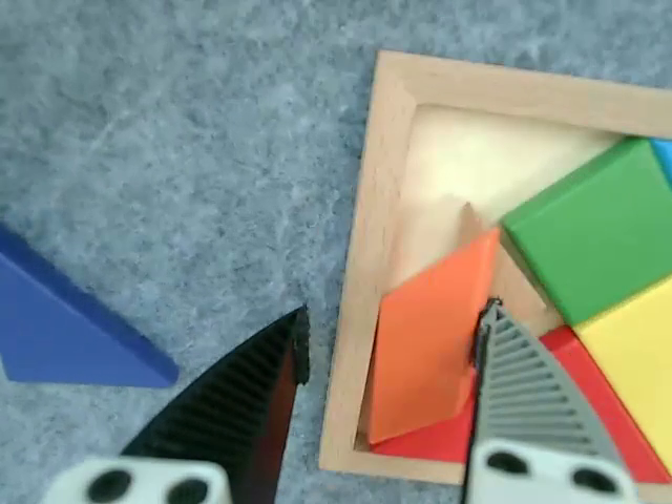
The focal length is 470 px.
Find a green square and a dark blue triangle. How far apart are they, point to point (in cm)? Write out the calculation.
Green square: pixel (599, 236), depth ≈ 11.4 cm
Dark blue triangle: pixel (63, 331), depth ≈ 12.4 cm
Offset in the image plane ≈ 13.6 cm
Depth offset = 12.4 - 11.4 = 1.0 cm
Distance = √(offset in the image plane² + depth offset²) = √(13.6² + 1.0²) = 13.6 cm
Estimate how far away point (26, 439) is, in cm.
15.5
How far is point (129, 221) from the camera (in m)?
0.124
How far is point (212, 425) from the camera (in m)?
0.088
